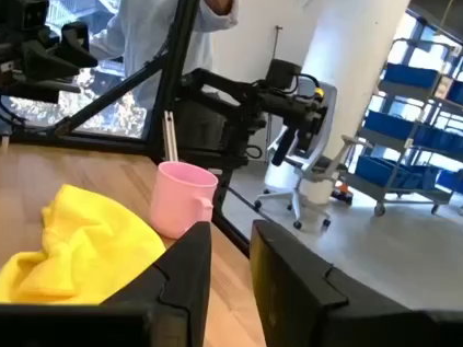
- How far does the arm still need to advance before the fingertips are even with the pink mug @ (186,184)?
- 13.2 inches
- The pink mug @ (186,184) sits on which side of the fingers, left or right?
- left
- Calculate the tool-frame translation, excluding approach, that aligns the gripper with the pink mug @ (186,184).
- left: 1.0 inches, then down: 4.6 inches
